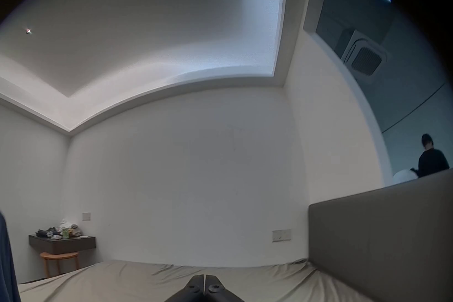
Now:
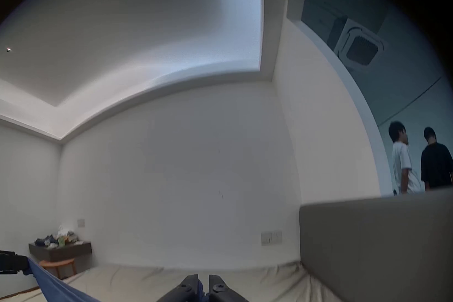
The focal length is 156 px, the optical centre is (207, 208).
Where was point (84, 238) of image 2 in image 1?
[89, 232]
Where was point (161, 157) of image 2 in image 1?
[177, 155]
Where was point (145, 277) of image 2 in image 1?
[156, 272]
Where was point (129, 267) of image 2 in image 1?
[136, 263]
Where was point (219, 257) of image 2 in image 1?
[231, 254]
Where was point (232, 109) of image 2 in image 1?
[246, 115]
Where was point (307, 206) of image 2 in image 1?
[316, 205]
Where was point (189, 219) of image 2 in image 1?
[203, 216]
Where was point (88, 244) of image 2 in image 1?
[93, 239]
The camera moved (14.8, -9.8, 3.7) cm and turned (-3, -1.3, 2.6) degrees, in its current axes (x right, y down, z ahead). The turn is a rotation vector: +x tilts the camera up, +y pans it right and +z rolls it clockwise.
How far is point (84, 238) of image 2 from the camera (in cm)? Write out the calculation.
In image 1: (89, 232)
Lens distortion: too large to triangulate
Estimated depth ≈ 154.0 cm
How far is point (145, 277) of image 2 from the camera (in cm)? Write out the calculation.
In image 1: (156, 272)
Lens distortion: too large to triangulate
Estimated depth ≈ 115.5 cm
